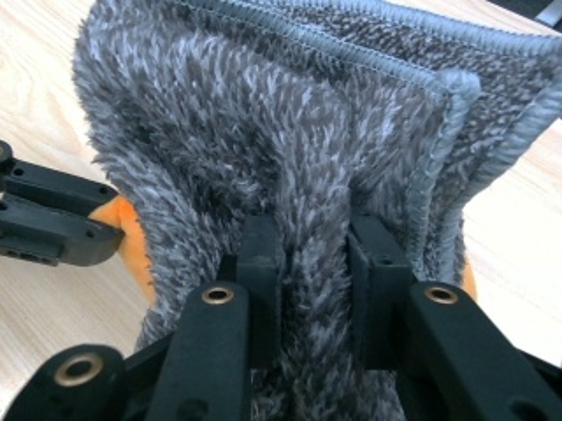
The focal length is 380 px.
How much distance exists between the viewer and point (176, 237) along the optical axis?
0.086 metres

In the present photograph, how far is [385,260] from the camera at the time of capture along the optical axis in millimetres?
76

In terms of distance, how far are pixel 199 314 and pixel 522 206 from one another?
0.253 meters

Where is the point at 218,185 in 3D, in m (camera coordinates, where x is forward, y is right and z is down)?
(0.093, -0.015, -0.006)

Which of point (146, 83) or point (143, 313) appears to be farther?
point (143, 313)

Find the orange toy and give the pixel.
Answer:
[132, 239]

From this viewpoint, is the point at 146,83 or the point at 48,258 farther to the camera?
the point at 48,258

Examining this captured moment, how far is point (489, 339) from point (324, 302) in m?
0.032

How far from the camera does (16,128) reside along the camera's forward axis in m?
0.262

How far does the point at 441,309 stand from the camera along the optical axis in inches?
2.58

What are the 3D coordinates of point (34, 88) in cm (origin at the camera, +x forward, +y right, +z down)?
(28.1, -18.5, -9.2)

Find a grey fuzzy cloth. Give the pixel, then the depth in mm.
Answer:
(273, 132), 89 mm

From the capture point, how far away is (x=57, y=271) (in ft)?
0.697

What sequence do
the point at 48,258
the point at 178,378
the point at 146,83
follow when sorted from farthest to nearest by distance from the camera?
the point at 48,258
the point at 146,83
the point at 178,378

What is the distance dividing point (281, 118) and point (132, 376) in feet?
0.199

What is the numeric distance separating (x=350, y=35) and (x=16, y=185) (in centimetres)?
11.8

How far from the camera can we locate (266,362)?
7.2 cm

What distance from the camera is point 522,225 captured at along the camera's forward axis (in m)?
0.242

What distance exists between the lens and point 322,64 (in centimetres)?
10.0
